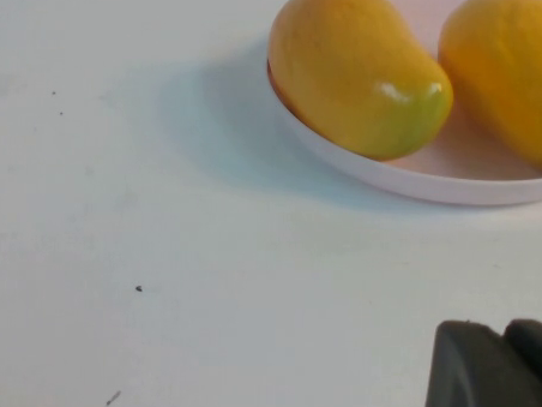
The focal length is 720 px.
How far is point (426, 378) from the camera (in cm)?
25.4
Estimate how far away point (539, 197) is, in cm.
31.0
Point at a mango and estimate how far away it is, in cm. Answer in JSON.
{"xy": [353, 73], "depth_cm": 29.9}
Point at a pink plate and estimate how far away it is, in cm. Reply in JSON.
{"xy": [464, 167], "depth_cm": 33.3}
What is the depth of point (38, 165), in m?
0.345
